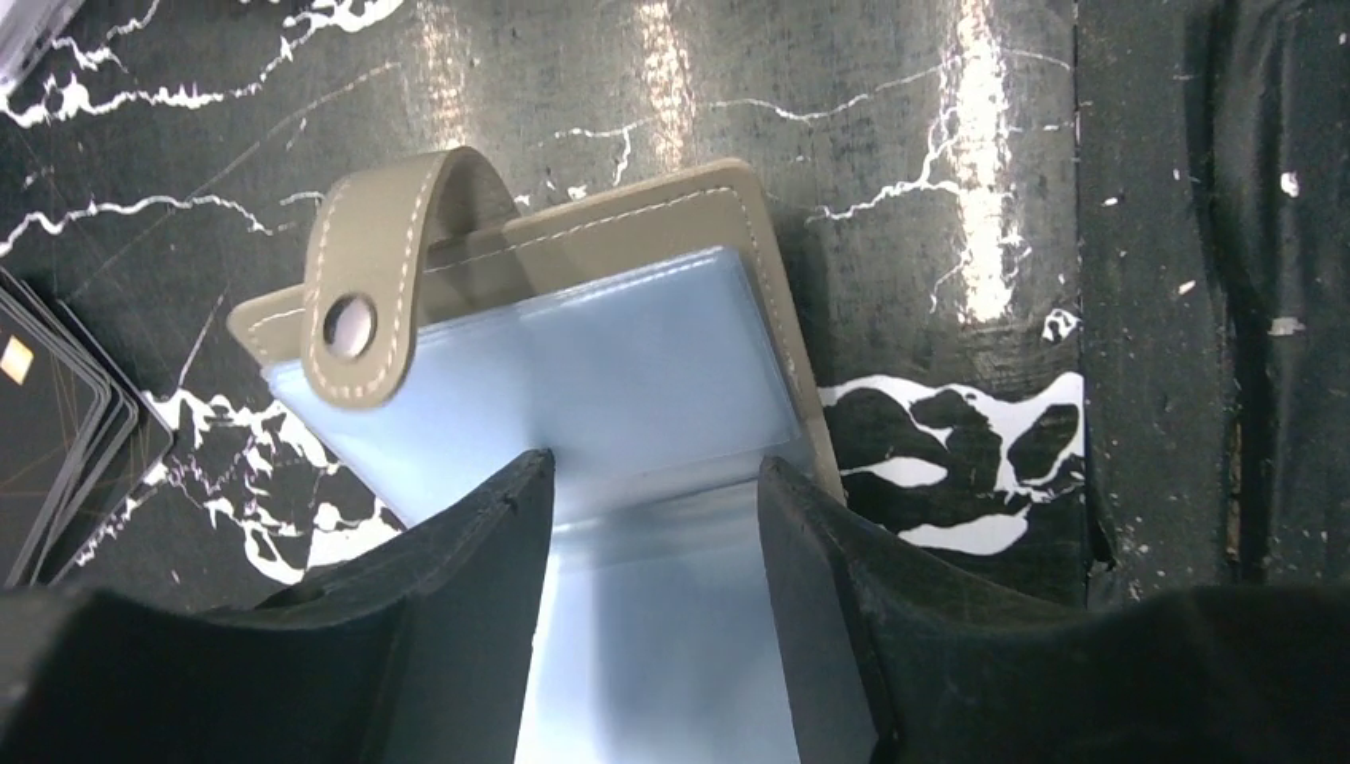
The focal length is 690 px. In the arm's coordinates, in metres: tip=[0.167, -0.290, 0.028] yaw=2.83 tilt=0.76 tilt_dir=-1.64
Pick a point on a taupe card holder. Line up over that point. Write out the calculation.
Taupe card holder: pixel (637, 255)
Spot straight below the gripper: (651, 470)
Offset right in the image ≈ 0.002 m
Offset up in the image ≈ 0.045 m
Image right, in the arm's axes = (cos(yaw), sin(yaw)) = (cos(2.83), sin(2.83)) = (-0.952, 0.307)
Image up, in the arm's axes = (-sin(yaw), cos(yaw)) = (-0.307, -0.952)
Move = offset right × image right + offset up × image up = 0.002 × (-0.952, 0.307) + 0.045 × (-0.307, -0.952) = (-0.016, -0.042) m
New position = tip + move = (0.167, -0.290) + (-0.016, -0.042) = (0.151, -0.332) m
Length of the move = √((-0.016)² + (-0.042)²) = 0.045 m
Already lined up (within 0.02 m)? 0.045 ≥ 0.02, so no
